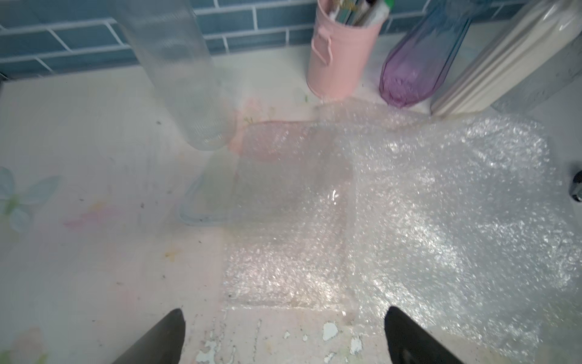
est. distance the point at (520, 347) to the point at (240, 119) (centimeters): 48.3
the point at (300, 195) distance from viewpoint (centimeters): 30.4
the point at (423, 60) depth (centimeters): 27.5
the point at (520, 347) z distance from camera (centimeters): 25.5
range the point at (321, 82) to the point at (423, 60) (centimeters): 13.9
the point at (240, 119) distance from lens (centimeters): 34.1
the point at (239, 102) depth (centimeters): 35.2
